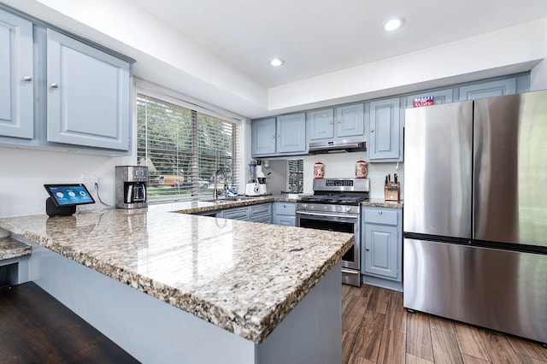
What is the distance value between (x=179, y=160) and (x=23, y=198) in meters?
1.37

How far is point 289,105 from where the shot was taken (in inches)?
125

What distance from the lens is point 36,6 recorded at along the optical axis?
1.33m

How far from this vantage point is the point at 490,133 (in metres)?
1.77

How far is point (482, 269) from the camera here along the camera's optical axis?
5.91 ft

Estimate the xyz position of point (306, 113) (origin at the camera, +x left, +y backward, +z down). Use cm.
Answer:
(-46, -332, -96)

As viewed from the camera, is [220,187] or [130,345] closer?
[130,345]

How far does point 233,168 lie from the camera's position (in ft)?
11.8

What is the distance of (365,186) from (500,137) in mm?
1490

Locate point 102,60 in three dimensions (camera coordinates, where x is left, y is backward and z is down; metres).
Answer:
(1.22, -1.70, -0.87)

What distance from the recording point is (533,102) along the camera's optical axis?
1647mm

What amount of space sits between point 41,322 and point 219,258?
88 centimetres

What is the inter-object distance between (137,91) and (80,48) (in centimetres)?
73

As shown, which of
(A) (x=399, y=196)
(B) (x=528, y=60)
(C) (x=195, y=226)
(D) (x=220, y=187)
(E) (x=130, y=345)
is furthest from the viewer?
(D) (x=220, y=187)

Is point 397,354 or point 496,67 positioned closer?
point 397,354

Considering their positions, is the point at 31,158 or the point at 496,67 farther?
the point at 496,67

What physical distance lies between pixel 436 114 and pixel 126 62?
2.52 metres

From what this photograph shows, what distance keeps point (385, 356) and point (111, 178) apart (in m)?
2.52

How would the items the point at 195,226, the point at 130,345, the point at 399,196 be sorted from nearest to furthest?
the point at 130,345, the point at 195,226, the point at 399,196

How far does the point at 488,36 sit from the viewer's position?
2100 millimetres

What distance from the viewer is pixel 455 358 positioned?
4.99 ft

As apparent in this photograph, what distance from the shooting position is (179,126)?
280 centimetres

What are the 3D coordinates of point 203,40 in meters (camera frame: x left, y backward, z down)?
(0.64, -2.20, -1.31)
